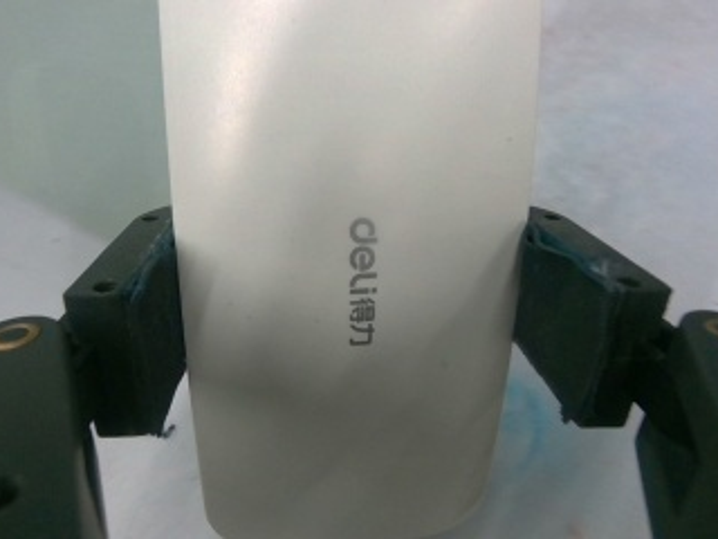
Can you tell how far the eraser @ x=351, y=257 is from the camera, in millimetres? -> 86 mm
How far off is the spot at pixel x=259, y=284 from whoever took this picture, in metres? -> 0.086 m
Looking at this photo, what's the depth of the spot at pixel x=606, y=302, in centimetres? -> 7.2 cm
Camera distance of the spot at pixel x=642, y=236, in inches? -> 6.2 in
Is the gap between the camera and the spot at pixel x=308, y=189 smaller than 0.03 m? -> No
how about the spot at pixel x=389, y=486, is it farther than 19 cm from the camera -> No
